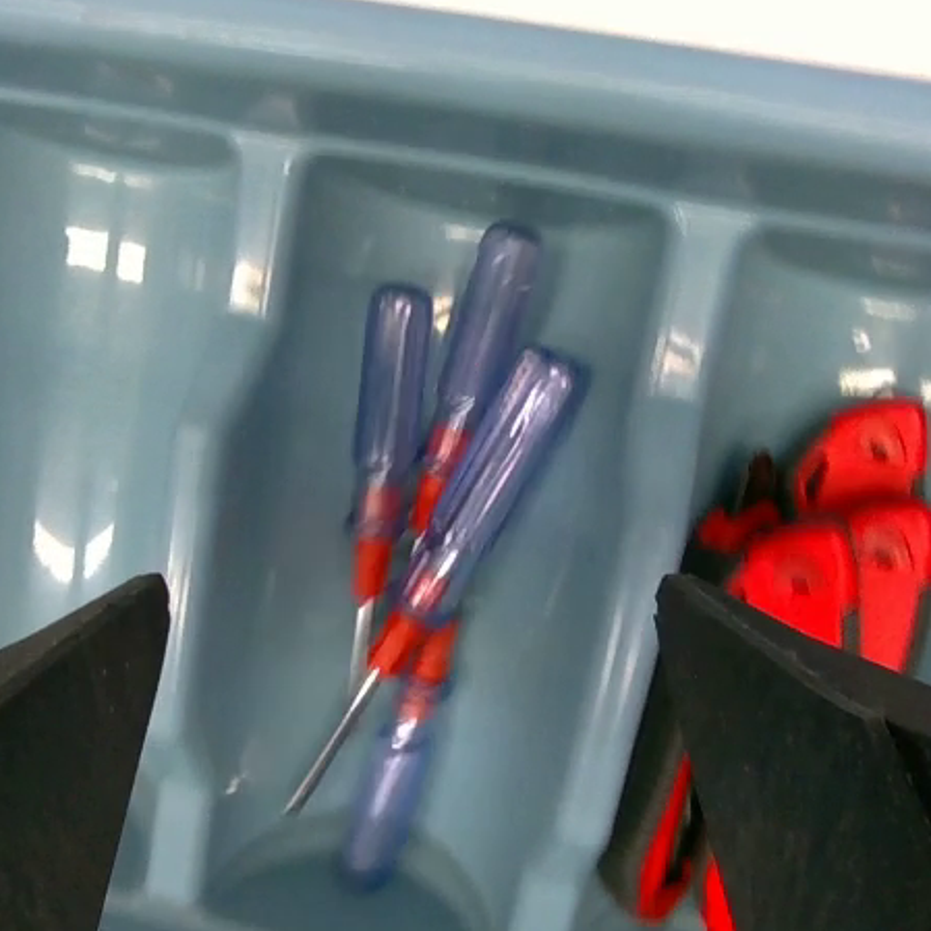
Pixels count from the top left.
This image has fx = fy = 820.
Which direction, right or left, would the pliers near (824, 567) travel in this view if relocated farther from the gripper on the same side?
right

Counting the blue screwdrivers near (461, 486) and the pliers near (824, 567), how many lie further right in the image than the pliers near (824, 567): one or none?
none

